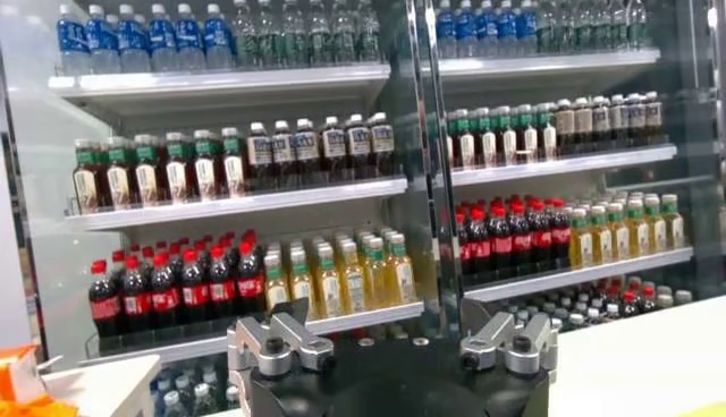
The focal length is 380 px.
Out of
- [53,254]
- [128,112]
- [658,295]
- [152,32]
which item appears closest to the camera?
[53,254]

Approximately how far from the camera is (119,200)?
3.092 ft

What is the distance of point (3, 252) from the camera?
1077 millimetres

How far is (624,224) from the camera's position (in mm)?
1227

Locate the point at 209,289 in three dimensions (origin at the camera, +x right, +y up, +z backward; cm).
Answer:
(-40.4, -19.7, -97.8)

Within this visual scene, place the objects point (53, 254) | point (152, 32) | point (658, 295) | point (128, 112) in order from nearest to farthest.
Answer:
point (53, 254) → point (152, 32) → point (128, 112) → point (658, 295)

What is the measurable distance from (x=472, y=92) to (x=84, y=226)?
51.42 inches

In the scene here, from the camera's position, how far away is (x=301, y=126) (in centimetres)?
104.1

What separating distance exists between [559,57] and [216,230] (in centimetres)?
127.3

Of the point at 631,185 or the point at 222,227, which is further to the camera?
the point at 631,185

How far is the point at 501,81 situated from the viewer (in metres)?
1.303

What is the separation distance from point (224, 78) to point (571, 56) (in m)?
1.095

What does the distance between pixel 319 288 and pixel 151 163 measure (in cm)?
55.0

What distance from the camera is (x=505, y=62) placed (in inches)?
45.96

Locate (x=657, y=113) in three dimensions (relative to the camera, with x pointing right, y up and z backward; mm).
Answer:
(1013, 346, -1276)

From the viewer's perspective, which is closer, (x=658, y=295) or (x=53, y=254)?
(x=53, y=254)

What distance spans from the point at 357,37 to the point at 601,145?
0.887m

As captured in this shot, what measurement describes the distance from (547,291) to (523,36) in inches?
35.70

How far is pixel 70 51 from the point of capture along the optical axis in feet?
3.082

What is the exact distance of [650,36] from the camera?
1.304m

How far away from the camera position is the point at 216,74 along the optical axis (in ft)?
3.335

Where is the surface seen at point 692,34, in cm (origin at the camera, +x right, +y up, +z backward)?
(107.4, 58.6, -121.3)

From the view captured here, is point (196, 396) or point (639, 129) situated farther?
point (639, 129)
